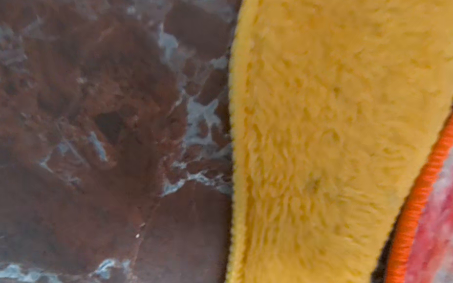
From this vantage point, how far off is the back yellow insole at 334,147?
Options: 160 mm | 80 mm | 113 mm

113 mm

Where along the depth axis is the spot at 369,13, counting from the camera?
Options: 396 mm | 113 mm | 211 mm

113 mm

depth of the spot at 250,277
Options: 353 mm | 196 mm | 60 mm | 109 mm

109 mm

